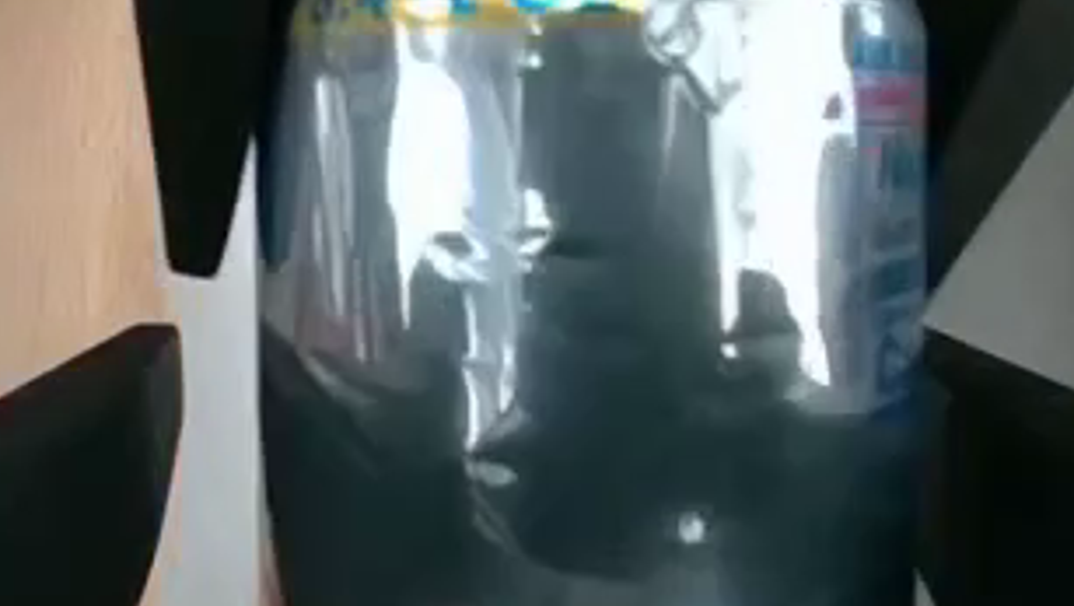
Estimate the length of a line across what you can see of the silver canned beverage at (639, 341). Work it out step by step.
Real span ≈ 4.6 cm
Endpoints: (264, 341), (918, 341)
Span in pixels = 918 - 264 = 654 px
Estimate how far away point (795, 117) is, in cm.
7.2
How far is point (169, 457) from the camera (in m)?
0.104
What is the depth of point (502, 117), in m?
0.072
